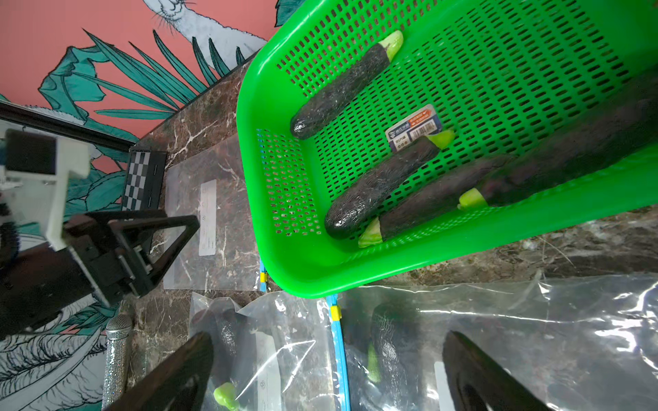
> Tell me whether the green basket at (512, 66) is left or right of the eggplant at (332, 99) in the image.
right
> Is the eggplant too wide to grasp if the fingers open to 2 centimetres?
yes
